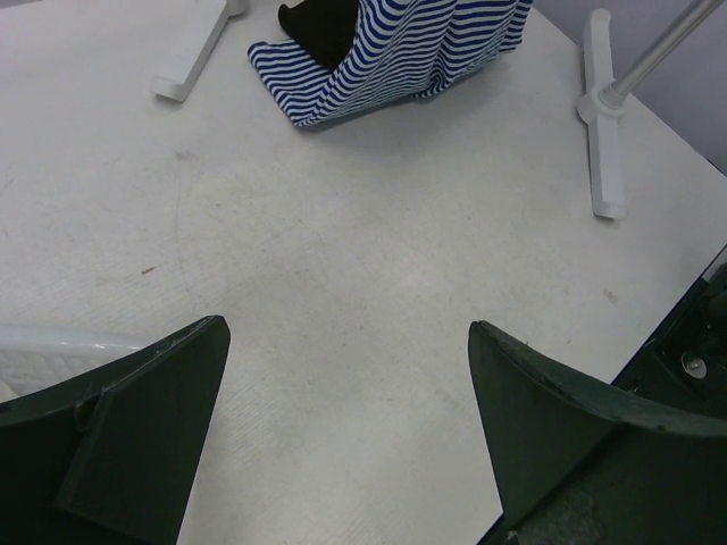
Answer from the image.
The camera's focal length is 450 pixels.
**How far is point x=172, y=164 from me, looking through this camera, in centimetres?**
approximately 43.8 cm

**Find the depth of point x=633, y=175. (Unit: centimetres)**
approximately 58.9 cm

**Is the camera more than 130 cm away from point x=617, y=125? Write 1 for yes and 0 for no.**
0

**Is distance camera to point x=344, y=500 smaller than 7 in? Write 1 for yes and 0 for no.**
0

